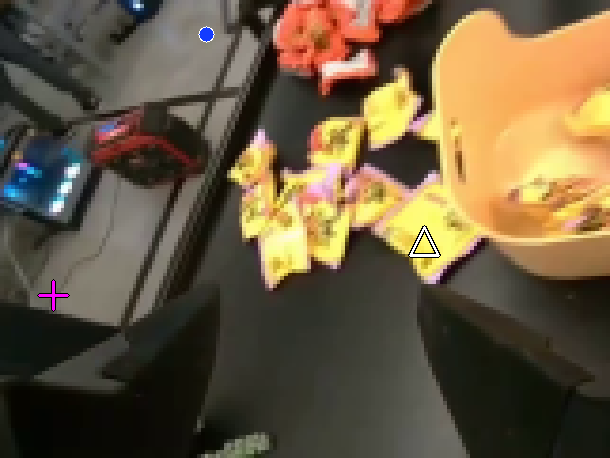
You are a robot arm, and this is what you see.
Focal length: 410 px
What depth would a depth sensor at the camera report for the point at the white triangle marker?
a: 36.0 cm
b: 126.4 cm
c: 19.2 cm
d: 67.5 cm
a: 36.0 cm
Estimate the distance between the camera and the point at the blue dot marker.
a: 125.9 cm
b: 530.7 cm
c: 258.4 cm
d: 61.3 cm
c: 258.4 cm
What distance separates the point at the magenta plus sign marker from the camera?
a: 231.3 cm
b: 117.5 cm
a: 231.3 cm
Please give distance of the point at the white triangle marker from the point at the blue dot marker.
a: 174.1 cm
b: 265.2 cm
b: 265.2 cm
